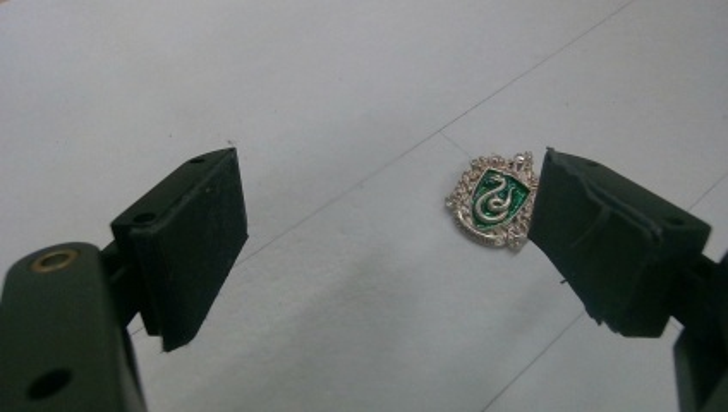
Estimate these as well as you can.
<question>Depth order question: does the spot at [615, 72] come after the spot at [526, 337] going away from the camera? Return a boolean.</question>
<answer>True</answer>
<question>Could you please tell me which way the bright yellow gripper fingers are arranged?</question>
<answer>The gripper fingers are black, one on each side.</answer>
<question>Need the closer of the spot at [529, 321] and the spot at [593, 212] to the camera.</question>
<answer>The spot at [593, 212]</answer>
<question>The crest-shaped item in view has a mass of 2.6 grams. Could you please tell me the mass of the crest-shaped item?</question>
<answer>The crest-shaped item has a mass of 2.6 grams.</answer>
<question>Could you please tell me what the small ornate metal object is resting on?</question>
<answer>It is resting on a pale, flat surface marked with thin lines.</answer>
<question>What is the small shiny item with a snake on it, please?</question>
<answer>A crest-shaped badge or charm.</answer>
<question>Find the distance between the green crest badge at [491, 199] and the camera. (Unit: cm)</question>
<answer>About 14.3cm</answer>
